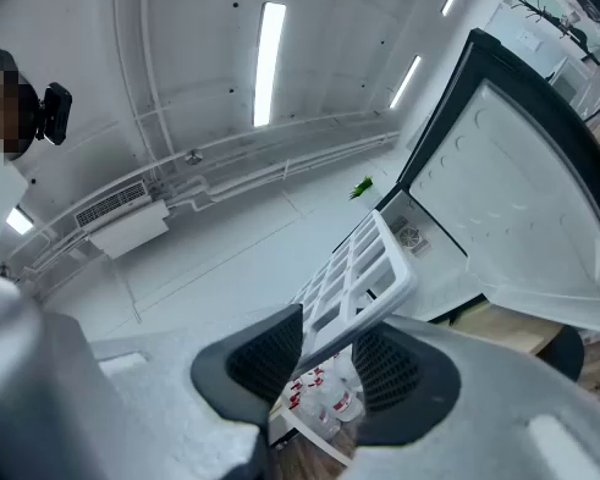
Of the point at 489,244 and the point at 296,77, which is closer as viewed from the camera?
the point at 489,244

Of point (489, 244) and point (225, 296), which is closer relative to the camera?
point (489, 244)

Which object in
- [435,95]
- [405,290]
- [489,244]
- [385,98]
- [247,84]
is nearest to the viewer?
[405,290]

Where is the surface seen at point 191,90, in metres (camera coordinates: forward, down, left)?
(1.764, -1.786, 1.445)

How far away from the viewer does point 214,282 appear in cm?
246.1

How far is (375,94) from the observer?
11.429ft

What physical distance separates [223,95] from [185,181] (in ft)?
4.174

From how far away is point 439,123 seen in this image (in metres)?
0.171

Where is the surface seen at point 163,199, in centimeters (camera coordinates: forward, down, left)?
(198.8, -43.9, 165.7)

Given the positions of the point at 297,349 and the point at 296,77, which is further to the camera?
the point at 296,77

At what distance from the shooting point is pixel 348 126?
3.658 m

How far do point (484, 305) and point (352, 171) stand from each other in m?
3.917

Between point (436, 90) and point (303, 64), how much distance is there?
3.262m

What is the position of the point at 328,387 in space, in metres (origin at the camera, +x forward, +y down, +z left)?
(1.605, 1.496, -0.226)

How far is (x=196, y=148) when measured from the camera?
5.742 feet

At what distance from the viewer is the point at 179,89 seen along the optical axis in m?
1.661

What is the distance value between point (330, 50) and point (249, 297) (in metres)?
4.105

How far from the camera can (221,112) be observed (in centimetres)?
227.4

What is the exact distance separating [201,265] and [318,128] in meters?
3.252

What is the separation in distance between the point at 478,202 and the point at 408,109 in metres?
5.298

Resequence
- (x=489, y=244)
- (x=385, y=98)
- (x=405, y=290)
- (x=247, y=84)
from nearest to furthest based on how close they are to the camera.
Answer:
(x=405, y=290) < (x=489, y=244) < (x=247, y=84) < (x=385, y=98)

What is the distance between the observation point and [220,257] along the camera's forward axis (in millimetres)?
2627

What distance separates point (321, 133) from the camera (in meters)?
3.476
